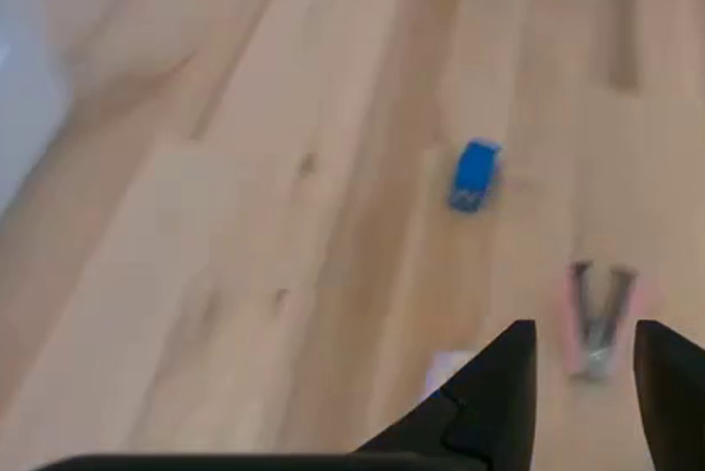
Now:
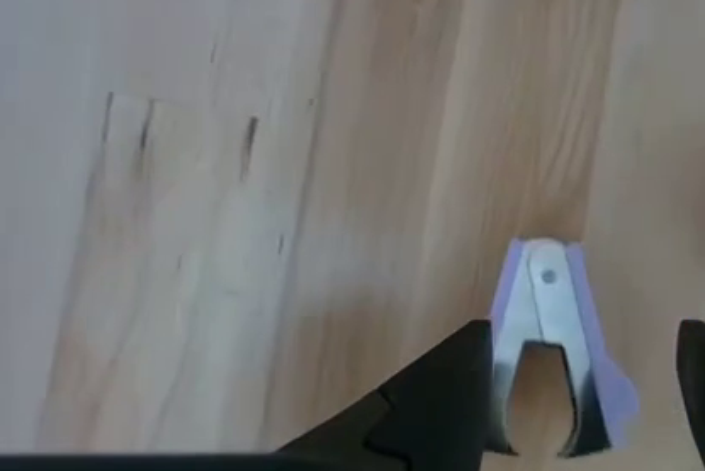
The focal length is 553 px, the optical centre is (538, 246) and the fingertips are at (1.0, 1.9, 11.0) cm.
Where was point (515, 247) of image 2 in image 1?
[440, 354]
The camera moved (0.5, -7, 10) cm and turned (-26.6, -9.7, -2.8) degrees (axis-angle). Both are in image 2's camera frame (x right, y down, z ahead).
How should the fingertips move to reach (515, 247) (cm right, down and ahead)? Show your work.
Same point in image 1: (440, 354)
Lens distortion: small
With the camera's turn undone = (440, 354) rotated by (26.6, 9.7, 2.8) degrees = (537, 89)
Parallax in y = 89 - 247 = -158 px
Pixels from centre = 89 - 246 = -157 px
Depth = (focal length * move down - pixels from centre * move ahead) / parallax = (553 * (-7) - (-157) * 10) / (-158) = (-3871 - (-1570)) / (-158) = -2301 / (-158) = 14.6 cm
Right of the camera = (x - centre x) * depth / focal length = (515 - 538) * 14.6 / 553 = -0.6 cm
Down from the camera = (y - centre y) * depth / focal length = (247 - 246) * 14.6 / 553 = 0.0 cm
Offset = (right, down, depth) - fingertips = (-0.6, 0.0, 14.6) - (1.0, 1.9, 11.0) = (-1.6, -1.9, 3.6) cm
Between the fingers? no
